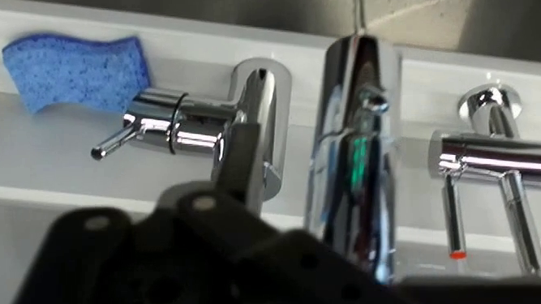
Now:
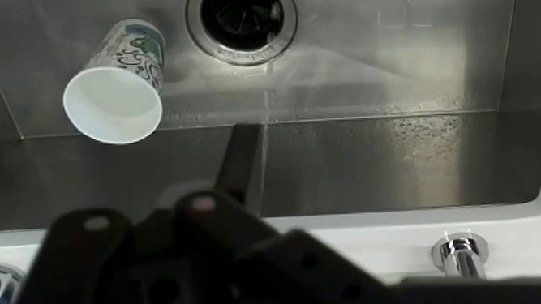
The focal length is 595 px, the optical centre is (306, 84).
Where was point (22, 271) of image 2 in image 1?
out of view
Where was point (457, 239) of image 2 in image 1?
[490, 91]
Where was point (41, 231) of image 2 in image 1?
[20, 1]
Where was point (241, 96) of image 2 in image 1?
out of view
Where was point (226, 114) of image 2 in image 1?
out of view
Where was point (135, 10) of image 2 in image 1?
out of view
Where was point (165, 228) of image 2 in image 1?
on the gripper
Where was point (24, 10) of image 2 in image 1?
out of view
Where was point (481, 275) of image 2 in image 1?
[511, 128]
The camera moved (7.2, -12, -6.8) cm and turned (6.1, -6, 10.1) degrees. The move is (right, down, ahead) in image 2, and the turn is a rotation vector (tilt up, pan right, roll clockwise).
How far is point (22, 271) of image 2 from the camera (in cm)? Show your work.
Same point in image 1: out of view, so can't triangulate
Depth: about 58.1 cm
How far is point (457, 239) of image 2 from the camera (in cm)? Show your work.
Same point in image 1: (490, 91)
Lens distortion: small
With the camera's turn undone = (490, 91) rotated by (-6.1, 6, -10.1) degrees = (565, 116)
Shift in y = 116 - 239 = -123 px
Pixels from centre = 116 - 84 = 32 px
Depth = (focal length * move down - pixels from centre * move ahead) / shift = (595 * (-12) - 32 * (-6.8)) / (-123) = (-7140 - (-217.6)) / (-123) = -6922.4 / (-123) = 56.3 cm
